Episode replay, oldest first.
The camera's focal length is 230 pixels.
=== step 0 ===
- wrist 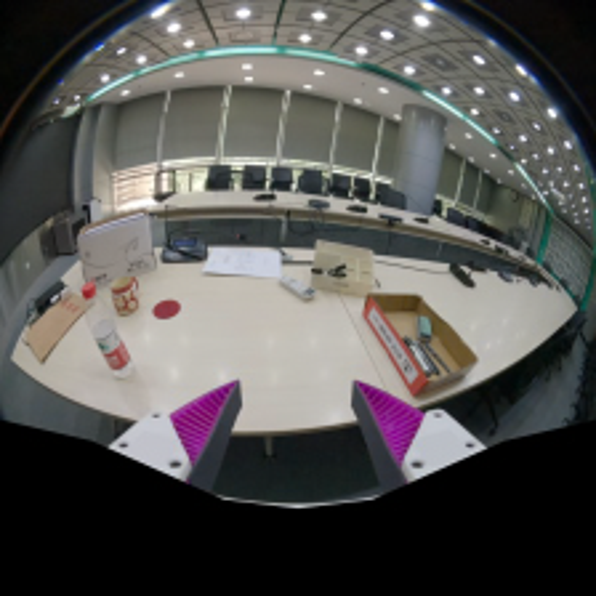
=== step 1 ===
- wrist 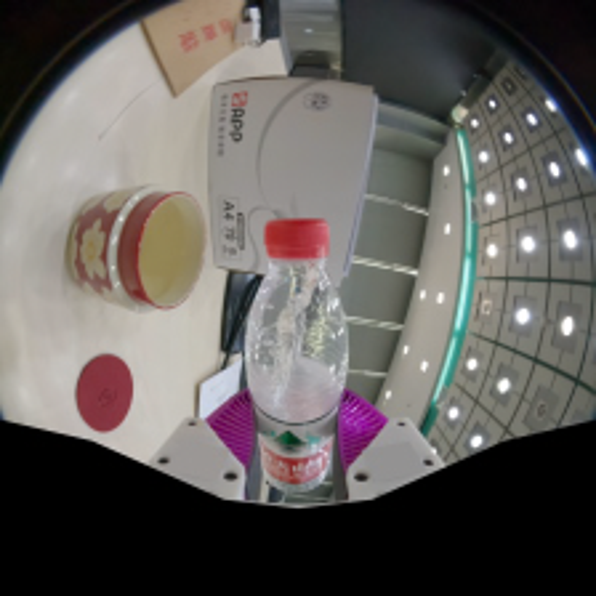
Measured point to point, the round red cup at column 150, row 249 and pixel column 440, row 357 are 388 cm apart.
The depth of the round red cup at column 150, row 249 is 11 cm.
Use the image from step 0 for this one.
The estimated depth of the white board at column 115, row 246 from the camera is 61 cm.
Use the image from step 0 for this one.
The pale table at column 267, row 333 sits 59 cm from the camera.
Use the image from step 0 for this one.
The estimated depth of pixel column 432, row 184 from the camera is 367 cm.
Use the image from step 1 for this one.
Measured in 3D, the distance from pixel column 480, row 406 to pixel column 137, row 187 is 302 cm.
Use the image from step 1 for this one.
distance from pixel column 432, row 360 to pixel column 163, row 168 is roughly 410 cm
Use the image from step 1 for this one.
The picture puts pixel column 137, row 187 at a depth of 11 cm.
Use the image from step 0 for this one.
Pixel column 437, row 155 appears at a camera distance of 331 cm.
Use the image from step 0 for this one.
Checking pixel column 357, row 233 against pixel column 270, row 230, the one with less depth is pixel column 270, row 230.
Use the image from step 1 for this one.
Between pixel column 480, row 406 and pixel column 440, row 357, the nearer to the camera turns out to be pixel column 480, row 406.
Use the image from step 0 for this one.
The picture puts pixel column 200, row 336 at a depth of 54 cm.
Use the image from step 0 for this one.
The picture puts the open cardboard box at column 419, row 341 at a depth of 61 cm.
